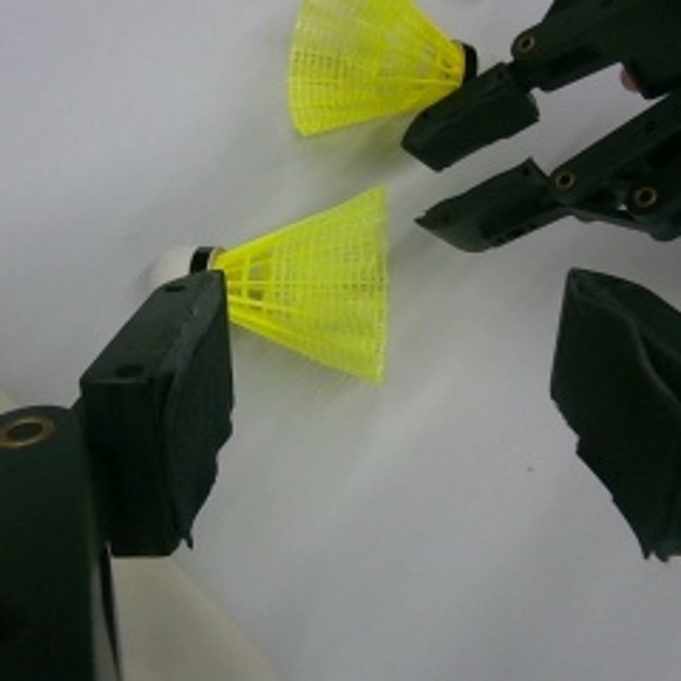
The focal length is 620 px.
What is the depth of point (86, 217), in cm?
22.5
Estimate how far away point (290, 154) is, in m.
0.24
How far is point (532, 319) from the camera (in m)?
0.25
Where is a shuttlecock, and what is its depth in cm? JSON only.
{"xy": [378, 63], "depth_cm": 21.9}
